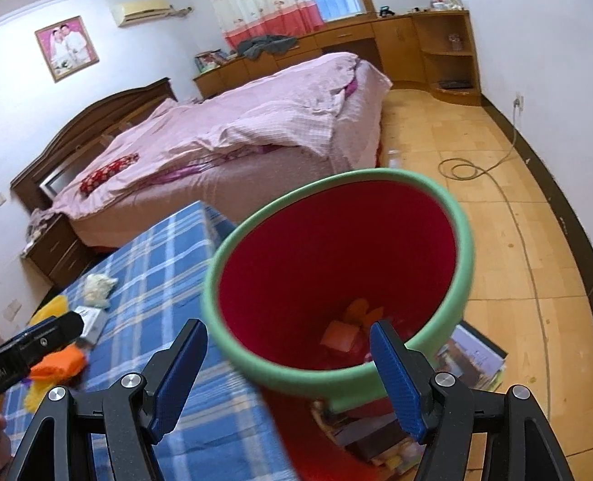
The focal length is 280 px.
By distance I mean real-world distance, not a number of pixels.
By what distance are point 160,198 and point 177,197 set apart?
0.323 feet

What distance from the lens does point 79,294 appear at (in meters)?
0.406

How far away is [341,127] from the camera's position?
803 mm

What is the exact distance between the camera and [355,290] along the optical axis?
1.427ft

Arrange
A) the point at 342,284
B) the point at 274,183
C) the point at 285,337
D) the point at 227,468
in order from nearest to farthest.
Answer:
the point at 227,468 → the point at 285,337 → the point at 342,284 → the point at 274,183

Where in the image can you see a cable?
[471, 170]

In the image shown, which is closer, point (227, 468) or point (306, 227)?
point (227, 468)

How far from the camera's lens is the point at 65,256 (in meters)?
1.466

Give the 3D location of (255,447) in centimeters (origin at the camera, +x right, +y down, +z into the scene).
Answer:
(-2.7, 14.0, 15.2)

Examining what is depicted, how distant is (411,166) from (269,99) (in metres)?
0.797

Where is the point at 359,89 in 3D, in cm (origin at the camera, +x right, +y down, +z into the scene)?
(30.8, -73.8, 120.8)

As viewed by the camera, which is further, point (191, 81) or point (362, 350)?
point (191, 81)

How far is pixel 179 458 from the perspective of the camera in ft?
0.505

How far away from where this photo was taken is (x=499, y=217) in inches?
35.88

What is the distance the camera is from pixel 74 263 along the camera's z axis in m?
1.532

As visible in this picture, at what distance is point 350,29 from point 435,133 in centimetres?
164.2

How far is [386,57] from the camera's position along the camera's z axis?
228.9cm

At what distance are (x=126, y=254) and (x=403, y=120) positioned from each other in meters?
2.018
